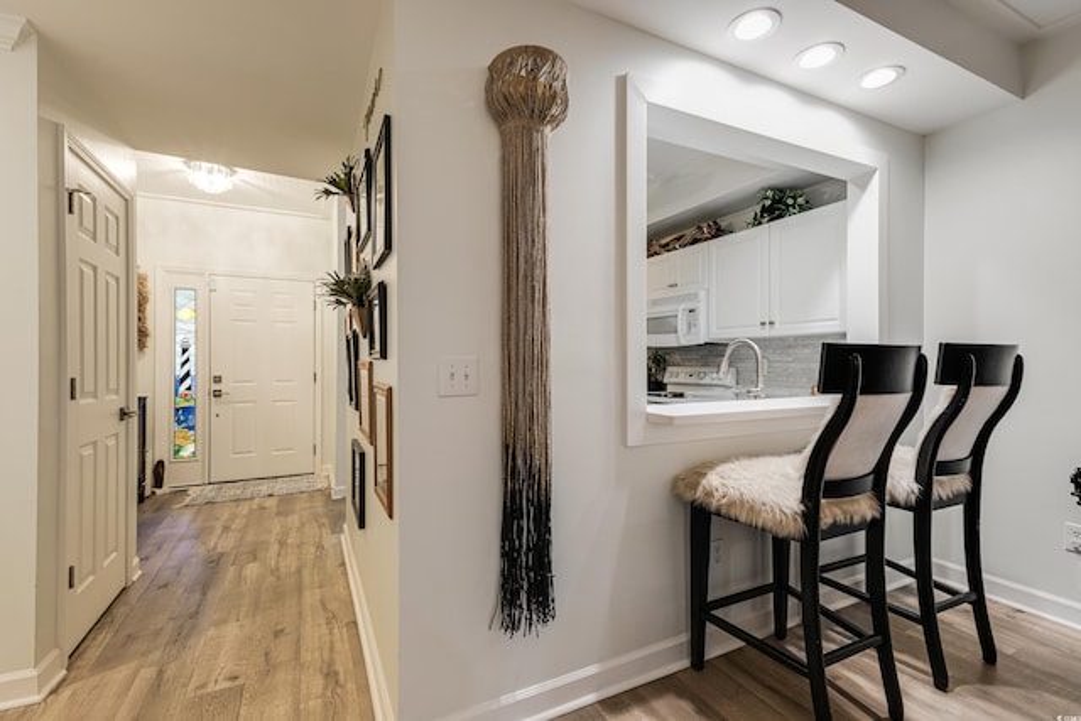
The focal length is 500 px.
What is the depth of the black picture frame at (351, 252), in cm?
286.5
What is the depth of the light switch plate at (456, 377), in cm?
151.7
